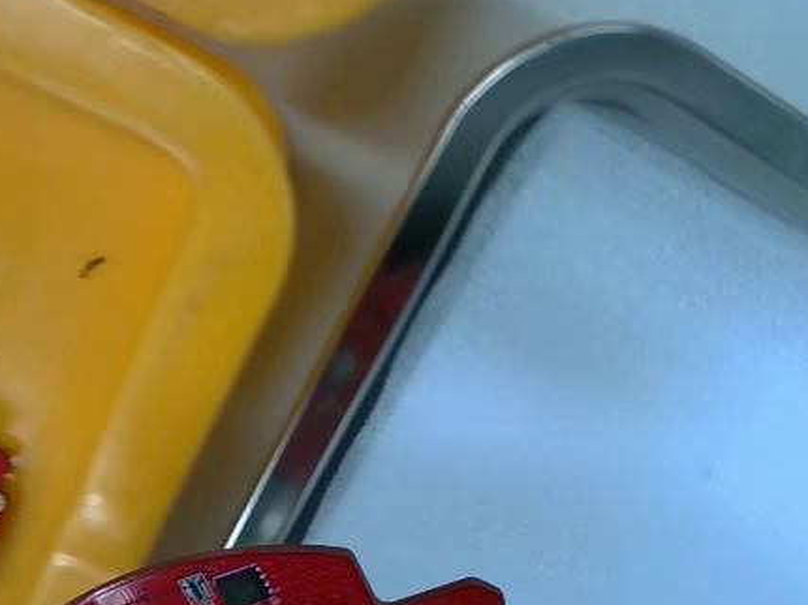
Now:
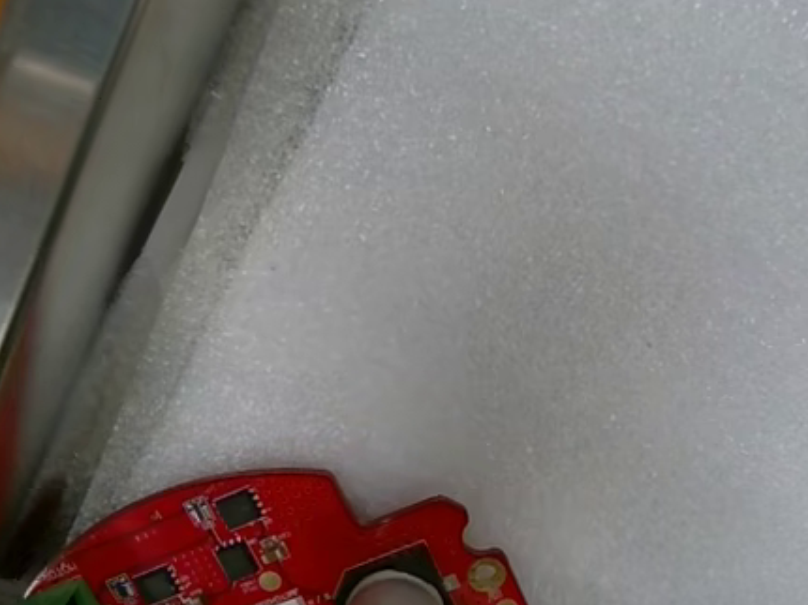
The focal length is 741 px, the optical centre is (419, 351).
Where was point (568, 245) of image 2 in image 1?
[553, 396]
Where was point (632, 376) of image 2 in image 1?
[589, 456]
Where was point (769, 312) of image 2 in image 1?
[657, 422]
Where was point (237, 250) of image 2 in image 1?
[394, 407]
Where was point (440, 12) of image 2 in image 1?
[490, 301]
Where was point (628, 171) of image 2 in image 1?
[581, 362]
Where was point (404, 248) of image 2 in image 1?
[473, 402]
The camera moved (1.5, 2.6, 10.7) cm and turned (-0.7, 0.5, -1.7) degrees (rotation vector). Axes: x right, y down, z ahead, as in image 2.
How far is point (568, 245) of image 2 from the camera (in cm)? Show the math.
In image 1: (553, 396)
Lens distortion: small
Without the rotation = (553, 396) rotated by (0.7, -0.5, 1.7) degrees = (545, 391)
Shift in y = 391 - 245 = 146 px
Pixels from centre = 391 - 351 = 40 px
Depth = (focal length × move down - pixels from centre × move ahead) / shift = (741 × 2.6 - 40 × 10.7) / 146 = (1926.6 - 428) / 146 = 1498.6 / 146 = 10.3 cm
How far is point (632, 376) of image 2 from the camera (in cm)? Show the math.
In image 1: (589, 456)
Lens distortion: small
Without the rotation = (589, 456) rotated by (0.7, -0.5, 1.7) degrees = (579, 451)
Shift in y = 451 - 376 = 75 px
Pixels from centre = 451 - 351 = 100 px
Depth = (focal length × move down - pixels from centre × move ahead) / shift = (741 × 2.6 - 100 × 10.7) / 75 = (1926.6 - 1070) / 75 = 856.6 / 75 = 11.4 cm
